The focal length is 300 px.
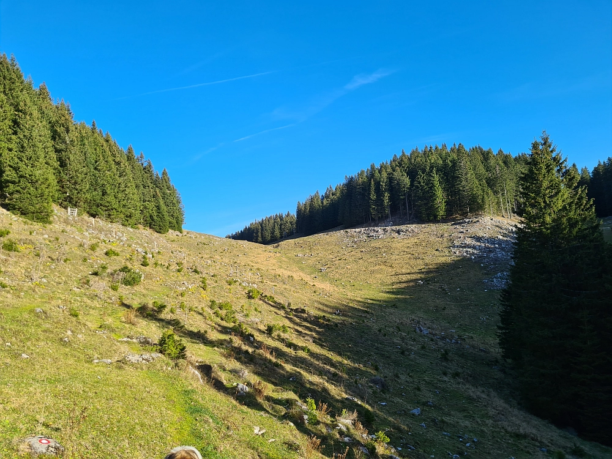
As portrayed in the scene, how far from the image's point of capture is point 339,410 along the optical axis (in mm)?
14133

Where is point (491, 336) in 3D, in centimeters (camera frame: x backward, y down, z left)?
(-3444, 1238, -2134)

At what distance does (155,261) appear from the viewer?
28469 millimetres

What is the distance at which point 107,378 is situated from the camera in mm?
10219

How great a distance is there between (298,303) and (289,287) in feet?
23.6

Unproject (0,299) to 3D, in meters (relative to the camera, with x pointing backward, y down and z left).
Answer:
(-13.23, 3.10, 13.51)

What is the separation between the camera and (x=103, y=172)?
4694 centimetres

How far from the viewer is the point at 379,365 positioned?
72.1 feet

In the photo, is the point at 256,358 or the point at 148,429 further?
the point at 256,358

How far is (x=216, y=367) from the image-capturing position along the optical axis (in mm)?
13961

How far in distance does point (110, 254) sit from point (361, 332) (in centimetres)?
2329

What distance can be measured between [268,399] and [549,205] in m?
22.7

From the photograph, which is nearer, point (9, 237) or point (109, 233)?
point (9, 237)

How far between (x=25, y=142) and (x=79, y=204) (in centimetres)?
1256

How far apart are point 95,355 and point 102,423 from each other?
4.67 meters

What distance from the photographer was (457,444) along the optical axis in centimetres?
1391

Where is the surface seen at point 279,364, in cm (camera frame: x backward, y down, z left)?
(-1691, 764, 147)

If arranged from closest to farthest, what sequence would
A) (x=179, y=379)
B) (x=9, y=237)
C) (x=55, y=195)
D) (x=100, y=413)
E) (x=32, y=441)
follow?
(x=32, y=441) → (x=100, y=413) → (x=179, y=379) → (x=9, y=237) → (x=55, y=195)

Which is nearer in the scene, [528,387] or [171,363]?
[171,363]

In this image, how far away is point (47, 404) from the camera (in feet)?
26.1

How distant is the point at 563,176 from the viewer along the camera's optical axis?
22.3 metres

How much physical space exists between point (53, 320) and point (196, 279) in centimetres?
1532

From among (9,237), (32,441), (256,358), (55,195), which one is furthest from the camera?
(55,195)
